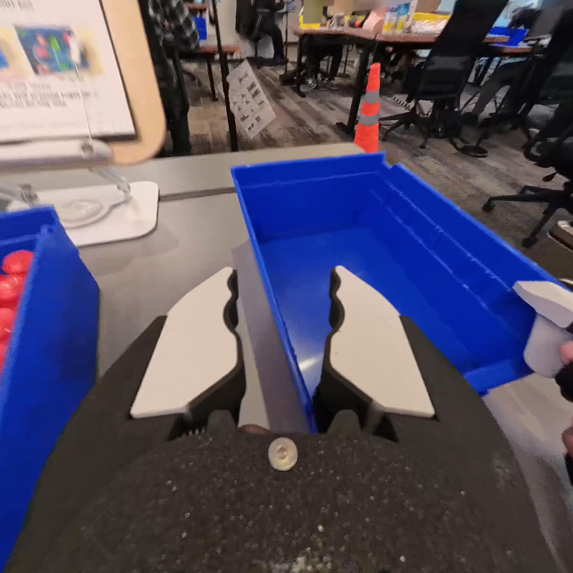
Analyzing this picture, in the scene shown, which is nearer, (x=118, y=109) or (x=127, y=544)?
(x=127, y=544)

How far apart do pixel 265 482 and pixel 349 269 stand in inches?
11.87

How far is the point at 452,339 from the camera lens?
26.2 centimetres

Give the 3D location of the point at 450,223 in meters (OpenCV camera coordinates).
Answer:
(0.172, -0.066, 0.252)

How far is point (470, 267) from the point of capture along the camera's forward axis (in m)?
0.237

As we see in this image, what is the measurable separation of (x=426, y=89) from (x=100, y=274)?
2947 millimetres

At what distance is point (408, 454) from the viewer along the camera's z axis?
0.160 ft

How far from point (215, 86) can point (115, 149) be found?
448.5 cm

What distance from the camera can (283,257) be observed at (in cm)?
33.6

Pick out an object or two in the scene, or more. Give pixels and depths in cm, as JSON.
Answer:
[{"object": "picture sheet", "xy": [62, 77], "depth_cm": 23.3}, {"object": "grey bench", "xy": [186, 248], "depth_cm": 34.7}, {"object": "empty blue bin", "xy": [387, 248], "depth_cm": 34.6}, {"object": "red blocks", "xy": [12, 279], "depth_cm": 19.6}]

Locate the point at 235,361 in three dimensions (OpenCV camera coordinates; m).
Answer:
(-0.016, 0.023, 0.073)

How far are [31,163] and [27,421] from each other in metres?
0.254

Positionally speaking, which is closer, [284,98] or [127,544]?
[127,544]

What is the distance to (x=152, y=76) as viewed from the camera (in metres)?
0.252

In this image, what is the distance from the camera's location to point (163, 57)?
1.232 meters

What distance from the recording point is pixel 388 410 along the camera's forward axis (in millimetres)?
61

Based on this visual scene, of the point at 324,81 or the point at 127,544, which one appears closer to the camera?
the point at 127,544

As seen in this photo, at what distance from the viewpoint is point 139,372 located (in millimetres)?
69
